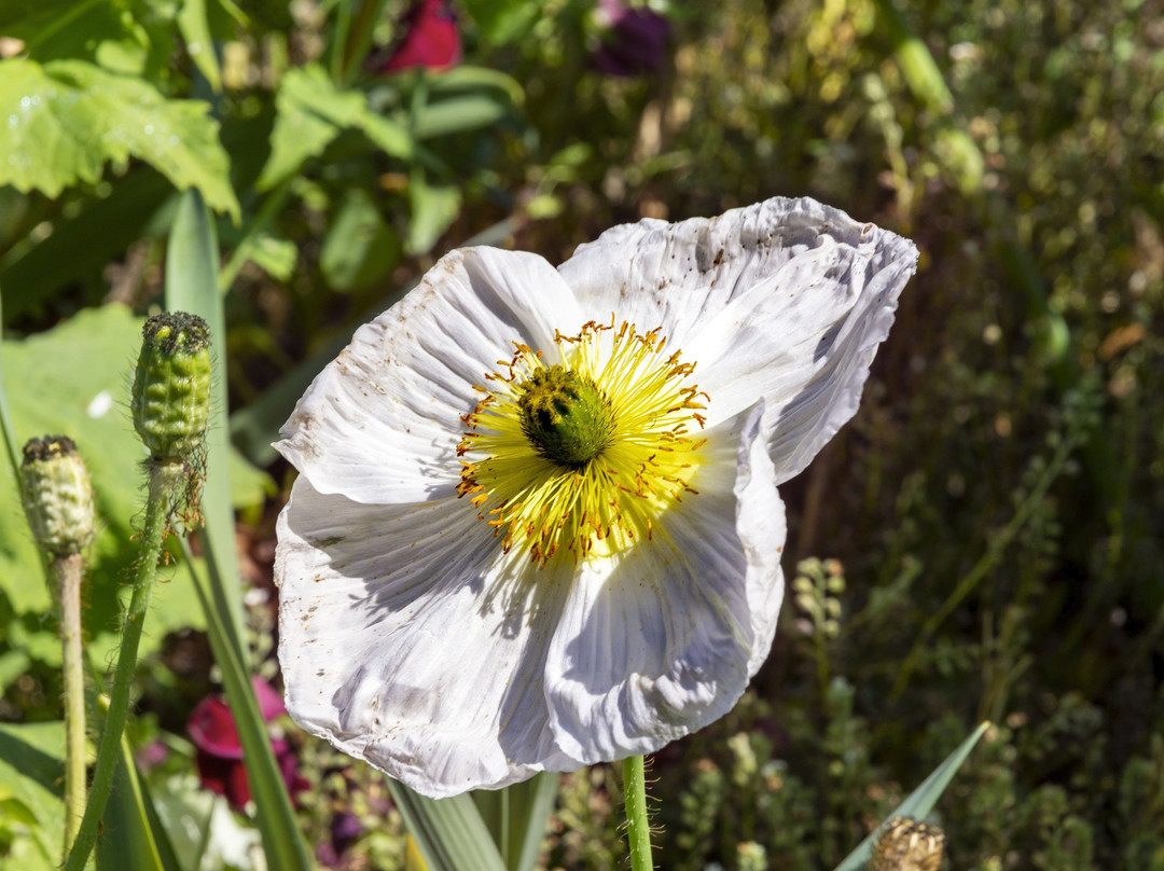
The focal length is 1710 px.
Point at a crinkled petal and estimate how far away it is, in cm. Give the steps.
Pixel: (675, 612)
Endpoints: (581, 759), (759, 410)
Apparent size = √((759 − 581)² + (759 − 410)²) = 392 px
Real size ≈ 4.6 cm
Depth = focal length × real size ÷ apparent size = 1710 × 4.6 ÷ 392 = 20.1 cm
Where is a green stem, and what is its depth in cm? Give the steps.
Pixel: (71, 688)
Endpoints: (67, 854), (71, 553)
Apparent size = √((71 − 67)² + (854 − 553)²) = 301 px
Real size ≈ 3.5 cm
Depth = focal length × real size ÷ apparent size = 1710 × 3.5 ÷ 301 = 19.9 cm
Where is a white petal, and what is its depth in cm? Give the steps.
Pixel: (761, 307)
Endpoints: (580, 248), (876, 343)
Apparent size = √((876 − 580)² + (343 − 248)²) = 311 px
Real size ≈ 4.1 cm
Depth = focal length × real size ÷ apparent size = 1710 × 4.1 ÷ 311 = 22.5 cm
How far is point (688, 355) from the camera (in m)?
0.230
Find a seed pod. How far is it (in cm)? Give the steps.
Pixel: (172, 386)
Endpoints: (169, 460), (177, 313)
Apparent size = √((177 − 169)² + (460 − 313)²) = 147 px
Real size ≈ 1.6 cm
Depth = focal length × real size ÷ apparent size = 1710 × 1.6 ÷ 147 = 18.6 cm
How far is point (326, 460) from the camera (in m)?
0.220
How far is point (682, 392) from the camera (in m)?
0.224
